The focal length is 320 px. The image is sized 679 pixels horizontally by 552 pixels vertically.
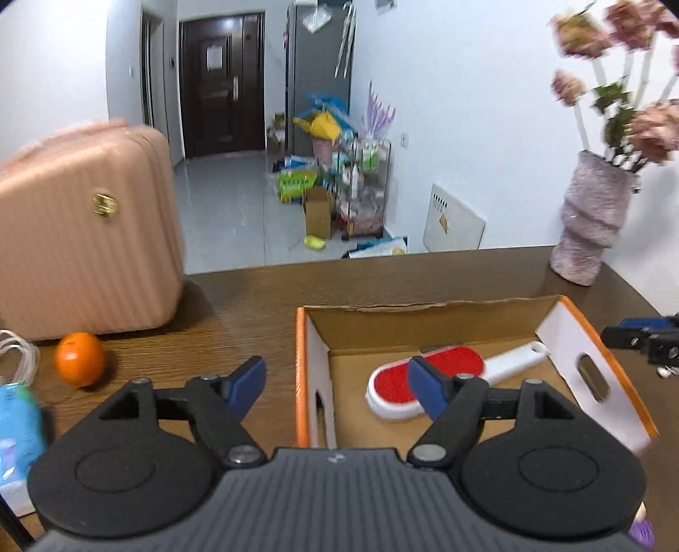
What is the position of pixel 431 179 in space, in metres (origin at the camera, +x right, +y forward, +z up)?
(0.459, 1.456, 0.514)

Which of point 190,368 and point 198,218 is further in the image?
point 198,218

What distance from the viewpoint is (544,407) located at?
0.081m

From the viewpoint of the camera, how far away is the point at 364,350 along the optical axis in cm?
34.7

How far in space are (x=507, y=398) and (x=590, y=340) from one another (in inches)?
12.27

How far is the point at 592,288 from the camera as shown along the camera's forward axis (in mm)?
487

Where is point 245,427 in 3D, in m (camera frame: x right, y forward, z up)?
(-0.087, 0.271, -0.136)

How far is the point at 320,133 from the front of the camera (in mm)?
2336

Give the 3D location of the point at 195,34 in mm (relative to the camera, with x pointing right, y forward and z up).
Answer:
(-1951, 2981, 3406)

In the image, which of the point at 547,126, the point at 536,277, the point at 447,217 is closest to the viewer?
the point at 536,277

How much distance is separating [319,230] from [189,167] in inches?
109.11

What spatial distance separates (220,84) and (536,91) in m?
4.213

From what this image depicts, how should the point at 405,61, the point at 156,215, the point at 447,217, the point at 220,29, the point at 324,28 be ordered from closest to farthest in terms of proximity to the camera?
1. the point at 156,215
2. the point at 447,217
3. the point at 405,61
4. the point at 324,28
5. the point at 220,29

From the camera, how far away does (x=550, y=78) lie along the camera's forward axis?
63.4cm

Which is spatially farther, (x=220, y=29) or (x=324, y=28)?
(x=220, y=29)

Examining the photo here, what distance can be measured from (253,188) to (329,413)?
3.067 m

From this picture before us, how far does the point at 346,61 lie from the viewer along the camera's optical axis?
7.626ft

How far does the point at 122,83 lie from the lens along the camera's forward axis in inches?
71.91

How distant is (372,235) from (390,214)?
0.224 metres

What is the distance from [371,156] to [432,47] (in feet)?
2.482

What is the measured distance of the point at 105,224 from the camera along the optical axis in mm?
254

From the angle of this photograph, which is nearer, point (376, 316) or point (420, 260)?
point (376, 316)

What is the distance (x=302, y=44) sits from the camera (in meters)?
2.157
